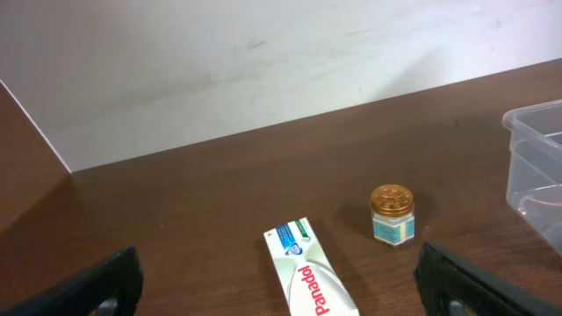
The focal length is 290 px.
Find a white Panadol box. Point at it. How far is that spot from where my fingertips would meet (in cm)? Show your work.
Where the fingertips would meet: at (278, 260), depth ~ 9.5 cm
White Panadol box: at (317, 295), depth ~ 23.4 cm
Ahead = object depth - fingertip depth = 23.4 - 9.5 = 13.9 cm
Right of the fingertips ~ 3.0 cm
Down from the fingertips ~ 7.8 cm
Distance = sqrt(ahead**2 + right**2 + down**2) = sqrt(13.9**2 + 3.0**2 + 7.8**2) = 16.2 cm
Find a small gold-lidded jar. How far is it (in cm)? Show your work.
Pixel: (391, 197)
Edge pixels: (392, 184), (392, 245)
Size in the image = 245 - 184 = 61 px
True size ~ 6.1 cm
Depth = focal length * true size / size in the image = 290 * 6.1 / 61 = 29.0 cm
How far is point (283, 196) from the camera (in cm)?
40.9
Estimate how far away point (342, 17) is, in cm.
53.5
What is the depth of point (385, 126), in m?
0.51
